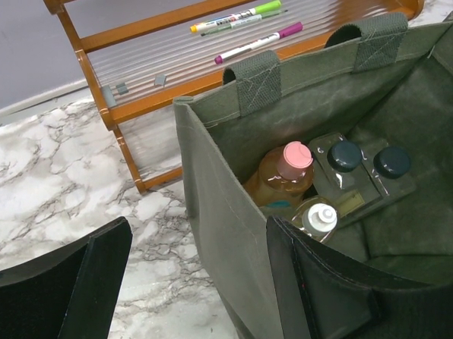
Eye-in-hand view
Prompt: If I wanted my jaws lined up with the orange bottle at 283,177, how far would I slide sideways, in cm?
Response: right by 8.5 centimeters

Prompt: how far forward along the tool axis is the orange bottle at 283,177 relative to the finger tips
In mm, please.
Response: 131 millimeters

